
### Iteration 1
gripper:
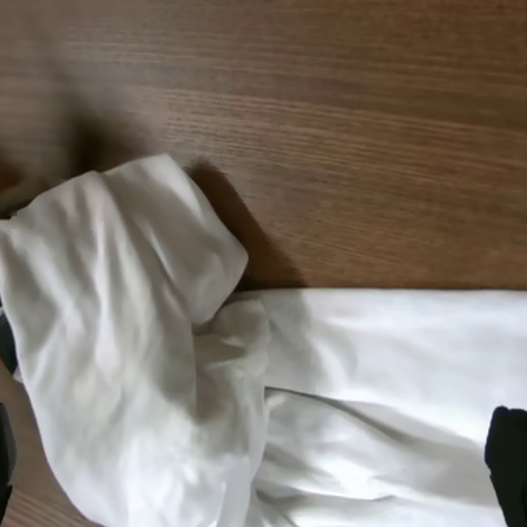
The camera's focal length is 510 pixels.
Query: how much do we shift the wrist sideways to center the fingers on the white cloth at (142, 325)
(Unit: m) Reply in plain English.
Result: Roughly 0.053 metres to the left for the white cloth at (142, 325).
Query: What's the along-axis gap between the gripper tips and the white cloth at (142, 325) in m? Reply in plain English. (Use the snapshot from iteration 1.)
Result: 0.114 metres ahead.

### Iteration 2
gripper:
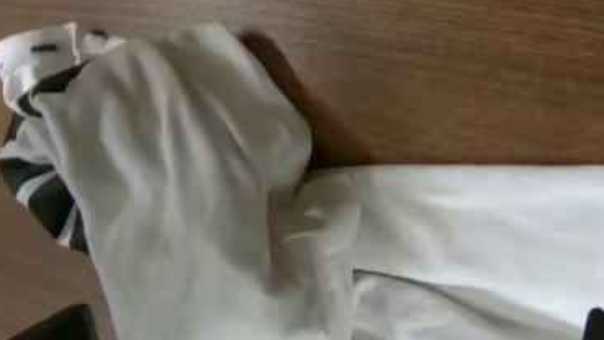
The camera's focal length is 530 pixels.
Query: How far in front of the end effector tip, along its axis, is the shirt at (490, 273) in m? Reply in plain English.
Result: About 0.125 metres along the axis.

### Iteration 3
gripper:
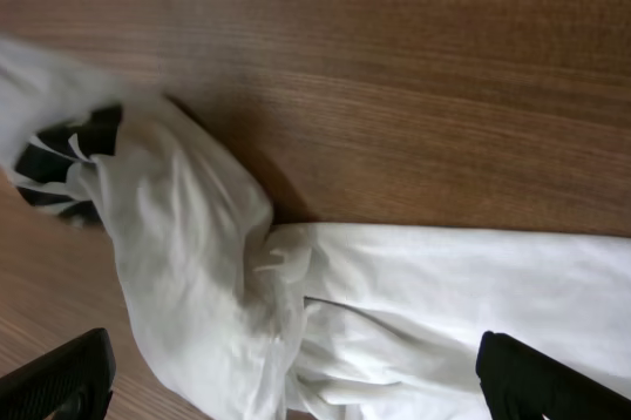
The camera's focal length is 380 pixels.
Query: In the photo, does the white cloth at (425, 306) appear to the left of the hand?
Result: nope

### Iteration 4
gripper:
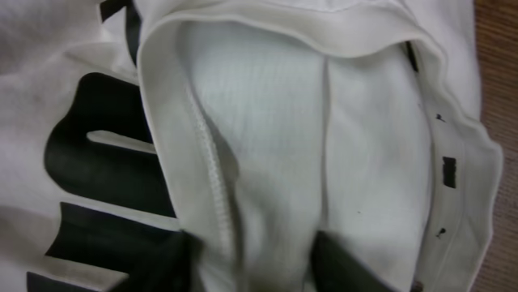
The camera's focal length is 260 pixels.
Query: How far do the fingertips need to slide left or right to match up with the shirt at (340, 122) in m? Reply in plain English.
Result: Maybe 0.027 metres to the right.
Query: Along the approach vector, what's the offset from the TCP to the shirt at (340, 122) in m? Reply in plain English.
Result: Roughly 0.009 metres ahead of the tips.
